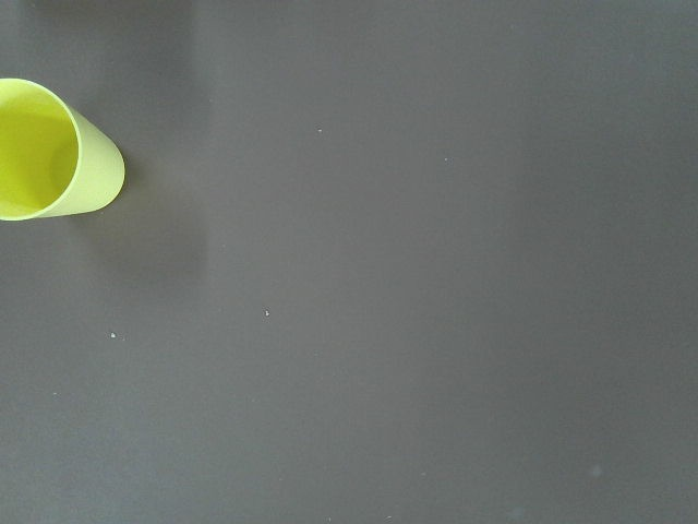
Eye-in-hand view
Give the 3D distance separating the spot at (632, 230) and the spot at (160, 357).
Answer:
13.5 inches
Tell me how far into the scene the spot at (514, 126) sits, measured from the camera.
Answer:
13.9 inches
Estimate the camera's range to the yellow cup. If it isn't there, say "N/A".
Answer:
13.2 inches
